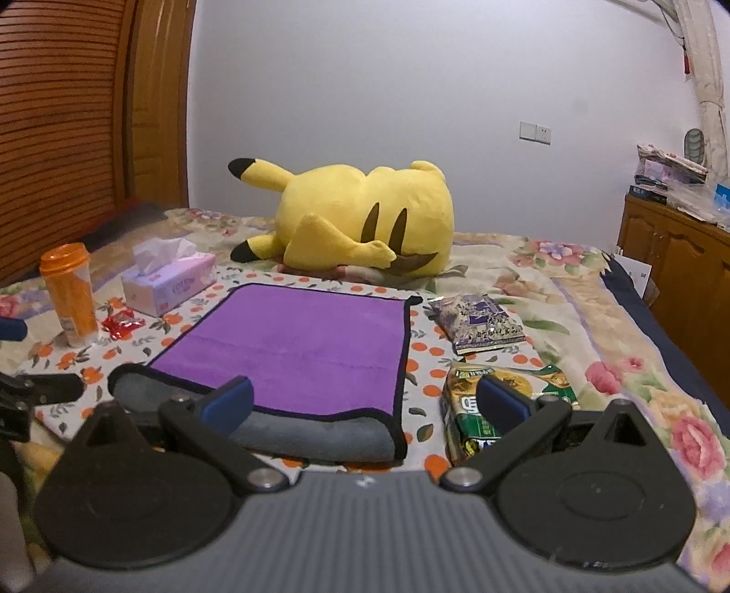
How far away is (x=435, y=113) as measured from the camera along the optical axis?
1453 millimetres

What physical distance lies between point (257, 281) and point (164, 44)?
1.79 m

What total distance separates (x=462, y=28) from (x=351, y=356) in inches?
67.29

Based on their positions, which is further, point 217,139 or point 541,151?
point 217,139

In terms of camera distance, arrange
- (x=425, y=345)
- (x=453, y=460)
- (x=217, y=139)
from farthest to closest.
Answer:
(x=217, y=139) > (x=425, y=345) > (x=453, y=460)

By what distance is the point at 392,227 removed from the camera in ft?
2.09

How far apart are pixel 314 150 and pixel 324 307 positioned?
1.40 metres

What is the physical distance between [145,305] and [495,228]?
1599 mm

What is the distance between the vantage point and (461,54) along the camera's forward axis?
1.29 m

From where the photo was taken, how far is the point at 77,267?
1.024ft

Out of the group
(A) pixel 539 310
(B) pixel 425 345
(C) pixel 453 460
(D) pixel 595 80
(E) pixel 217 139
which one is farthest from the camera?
(E) pixel 217 139

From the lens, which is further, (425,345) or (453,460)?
(425,345)

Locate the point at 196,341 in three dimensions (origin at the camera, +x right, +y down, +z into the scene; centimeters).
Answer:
(-22.1, 5.4, 39.6)

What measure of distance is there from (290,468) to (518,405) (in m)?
0.22

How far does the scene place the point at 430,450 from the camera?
0.27 m

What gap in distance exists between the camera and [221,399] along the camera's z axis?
100mm

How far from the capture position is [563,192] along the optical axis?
1468mm

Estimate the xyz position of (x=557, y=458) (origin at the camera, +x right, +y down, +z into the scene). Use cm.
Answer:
(3.9, 3.3, 5.6)

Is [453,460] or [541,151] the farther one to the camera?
[541,151]

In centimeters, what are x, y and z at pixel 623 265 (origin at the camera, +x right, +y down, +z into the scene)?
(122.9, -16.8, 127.4)

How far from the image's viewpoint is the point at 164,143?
59.70 inches

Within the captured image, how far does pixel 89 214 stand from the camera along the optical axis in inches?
28.15

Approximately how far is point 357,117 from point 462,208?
0.70 metres
